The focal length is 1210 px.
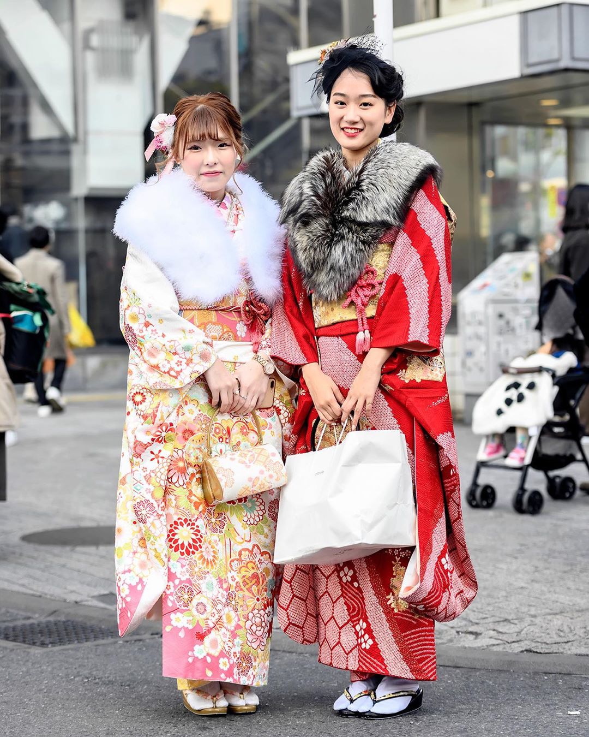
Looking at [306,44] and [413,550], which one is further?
[306,44]

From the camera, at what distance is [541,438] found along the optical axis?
7344 millimetres

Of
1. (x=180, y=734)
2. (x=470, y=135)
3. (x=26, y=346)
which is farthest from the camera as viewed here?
(x=470, y=135)

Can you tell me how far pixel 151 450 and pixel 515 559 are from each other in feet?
9.11

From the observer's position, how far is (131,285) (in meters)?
3.72

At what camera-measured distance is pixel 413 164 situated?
365cm

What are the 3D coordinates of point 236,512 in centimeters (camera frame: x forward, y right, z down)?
(377, -18, 45)

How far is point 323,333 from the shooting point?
376cm

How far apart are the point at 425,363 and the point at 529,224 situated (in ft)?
30.3

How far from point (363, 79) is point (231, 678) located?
1.87m

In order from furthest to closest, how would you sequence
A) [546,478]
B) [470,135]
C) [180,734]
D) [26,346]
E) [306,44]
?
[306,44] > [470,135] > [546,478] > [26,346] > [180,734]

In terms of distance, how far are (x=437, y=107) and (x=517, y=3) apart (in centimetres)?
155

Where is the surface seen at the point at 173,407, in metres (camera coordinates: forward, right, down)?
(3.75, -0.37, 0.12)

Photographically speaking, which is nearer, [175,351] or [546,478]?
[175,351]

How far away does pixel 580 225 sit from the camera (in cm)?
786

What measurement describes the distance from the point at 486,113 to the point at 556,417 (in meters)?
4.96

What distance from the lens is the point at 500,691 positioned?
402 cm

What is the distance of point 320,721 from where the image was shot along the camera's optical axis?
3.70 metres

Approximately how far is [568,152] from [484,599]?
815 cm

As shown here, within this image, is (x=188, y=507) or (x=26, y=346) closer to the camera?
(x=188, y=507)

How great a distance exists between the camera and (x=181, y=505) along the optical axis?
147 inches

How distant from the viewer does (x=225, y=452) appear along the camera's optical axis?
12.4 ft

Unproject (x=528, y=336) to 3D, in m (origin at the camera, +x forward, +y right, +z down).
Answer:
(10.66, 2.05, -0.28)
